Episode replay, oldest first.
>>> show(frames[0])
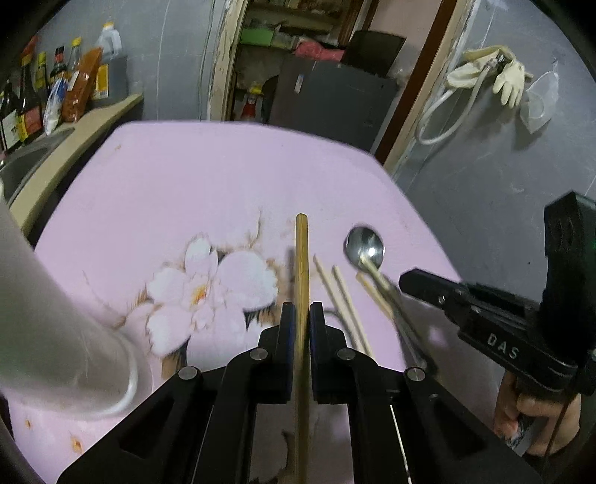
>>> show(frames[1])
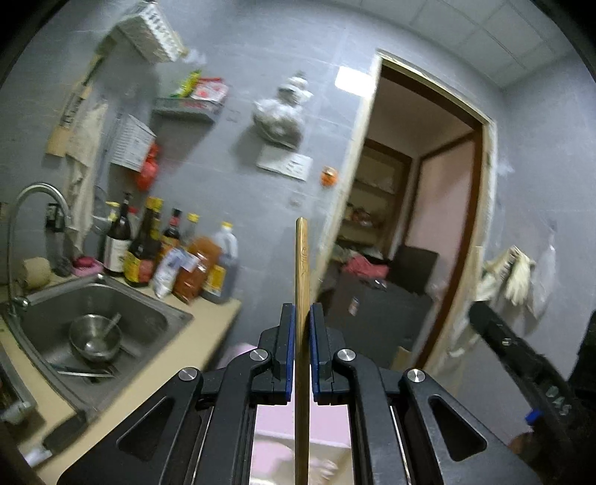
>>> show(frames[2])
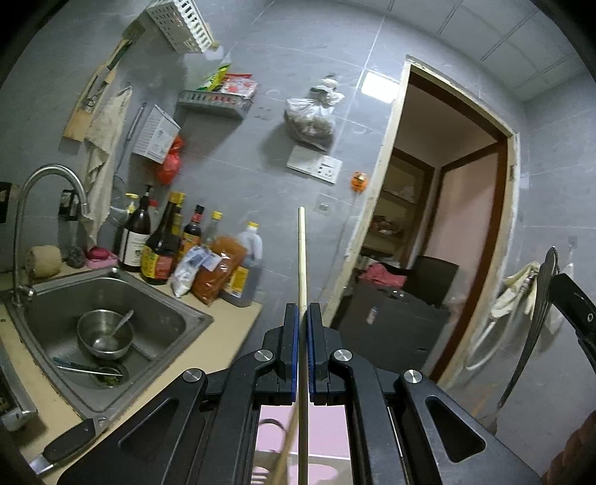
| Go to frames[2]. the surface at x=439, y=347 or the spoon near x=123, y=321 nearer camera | spoon near x=123, y=321 |
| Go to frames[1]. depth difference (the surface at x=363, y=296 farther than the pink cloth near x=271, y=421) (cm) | 93 |
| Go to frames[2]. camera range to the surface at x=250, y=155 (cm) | 73 |
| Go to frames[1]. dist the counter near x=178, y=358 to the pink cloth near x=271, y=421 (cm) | 21 |
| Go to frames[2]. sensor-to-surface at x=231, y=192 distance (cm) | 74 |
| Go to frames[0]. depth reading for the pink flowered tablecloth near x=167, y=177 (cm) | 21 |
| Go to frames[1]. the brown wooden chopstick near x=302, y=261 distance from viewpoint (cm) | 14 |
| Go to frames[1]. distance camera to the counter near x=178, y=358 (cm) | 36 |
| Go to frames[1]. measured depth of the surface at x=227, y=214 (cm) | 75 |
